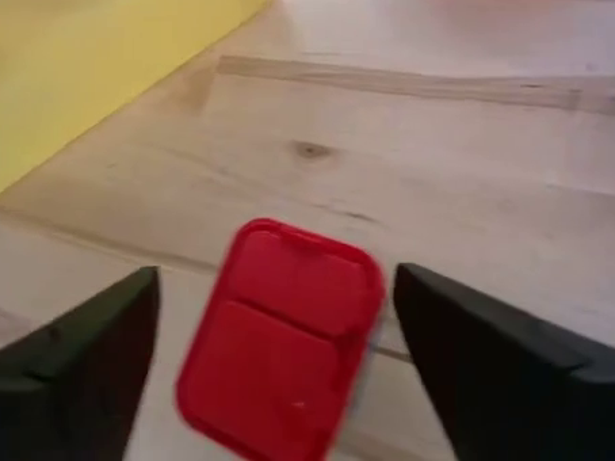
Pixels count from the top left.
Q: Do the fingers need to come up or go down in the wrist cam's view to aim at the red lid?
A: Down.
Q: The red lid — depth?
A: Approx. 12.2 cm.
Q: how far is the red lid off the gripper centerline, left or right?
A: Left by 0.4 cm.
